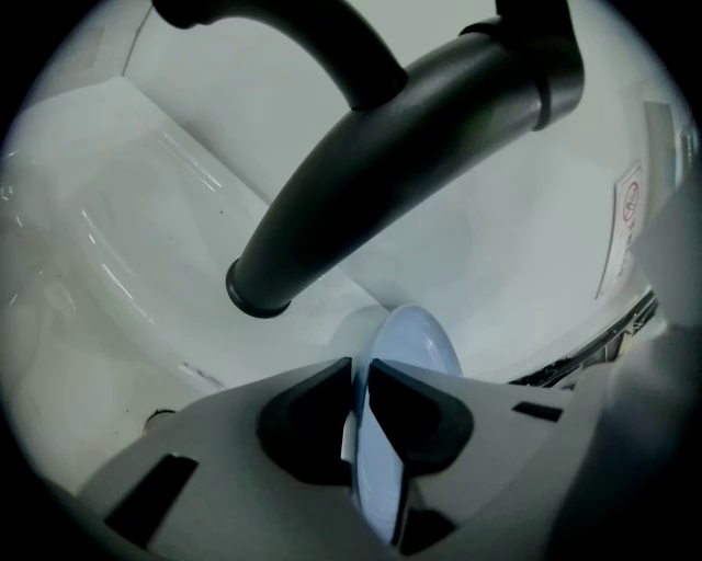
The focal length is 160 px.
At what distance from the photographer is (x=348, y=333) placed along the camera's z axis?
0.141 m

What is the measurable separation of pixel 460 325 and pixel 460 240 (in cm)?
14.2

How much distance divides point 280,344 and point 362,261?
106 mm

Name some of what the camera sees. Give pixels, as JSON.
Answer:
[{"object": "plate", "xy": [414, 342]}, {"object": "faucet", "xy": [385, 141]}]

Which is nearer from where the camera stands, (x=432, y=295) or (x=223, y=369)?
(x=223, y=369)

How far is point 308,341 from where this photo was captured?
11.5 centimetres

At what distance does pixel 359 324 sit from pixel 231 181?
169 mm

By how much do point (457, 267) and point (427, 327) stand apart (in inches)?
3.02

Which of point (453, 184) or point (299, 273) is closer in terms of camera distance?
point (299, 273)

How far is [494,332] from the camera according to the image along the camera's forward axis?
217 mm

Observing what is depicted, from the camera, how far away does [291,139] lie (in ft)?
0.307

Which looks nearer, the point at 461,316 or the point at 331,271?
the point at 331,271

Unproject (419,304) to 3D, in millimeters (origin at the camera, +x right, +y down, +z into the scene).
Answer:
(84, 29, 195)

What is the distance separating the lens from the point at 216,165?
0.327 ft

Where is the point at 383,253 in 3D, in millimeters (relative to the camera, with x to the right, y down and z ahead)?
(30, -26, 156)

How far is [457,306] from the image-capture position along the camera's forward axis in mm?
190

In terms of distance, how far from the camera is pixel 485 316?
0.197m

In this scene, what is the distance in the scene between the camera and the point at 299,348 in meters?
0.108
